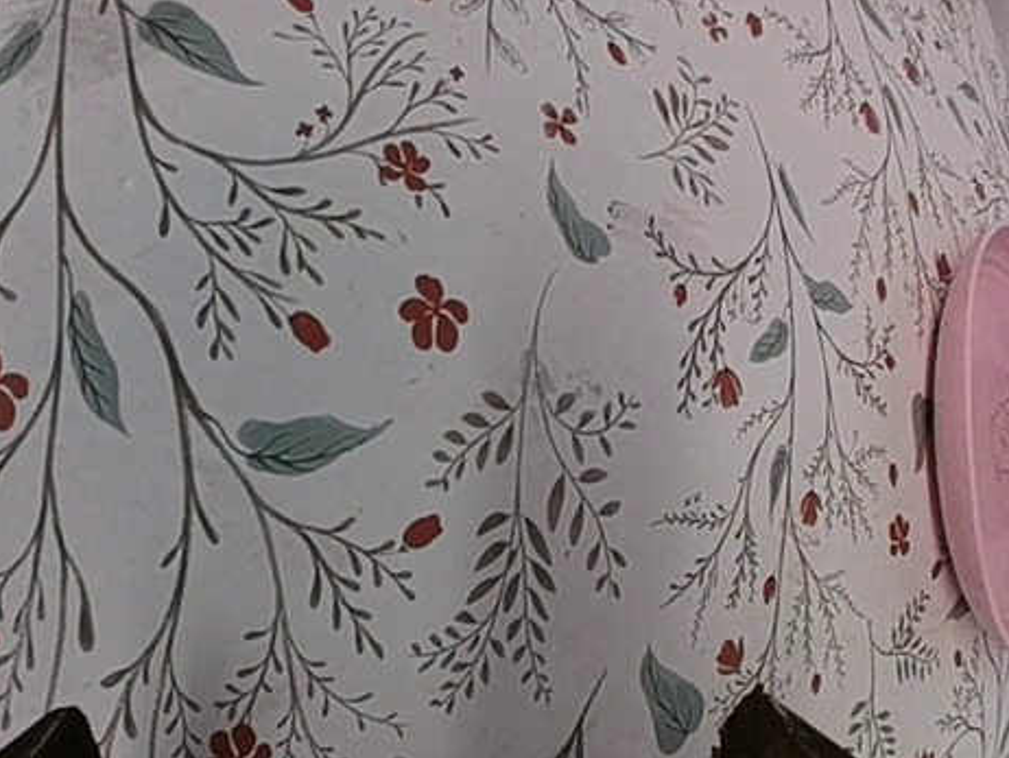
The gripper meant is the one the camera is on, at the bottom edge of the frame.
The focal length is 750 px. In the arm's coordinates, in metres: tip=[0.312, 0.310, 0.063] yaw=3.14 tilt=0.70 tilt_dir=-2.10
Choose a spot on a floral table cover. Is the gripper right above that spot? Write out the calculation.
Floral table cover: pixel (322, 317)
Spot straight below the gripper: (304, 670)
Gap right in the picture ~ 0.005 m
Gap up in the picture ~ 0.073 m
Picture right, in the arm's axes = (cos(yaw), sin(yaw)) = (cos(3.14), sin(3.14)) = (-1.000, 0.002)
Picture up, in the arm's axes = (-sin(yaw), cos(yaw)) = (-0.002, -1.000)
Move = gap right * picture right + gap up * picture up = 0.005 * (-1.000, 0.002) + 0.073 * (-0.002, -1.000) = (-0.005, -0.073) m
Target = tip + move = (0.312, 0.310) + (-0.005, -0.073) = (0.307, 0.237) m
Distance to move = sqrt((-0.005)**2 + (-0.073)**2) = 0.073 m
Lined up (within 0.02 m)? 0.073 >= 0.02, so no
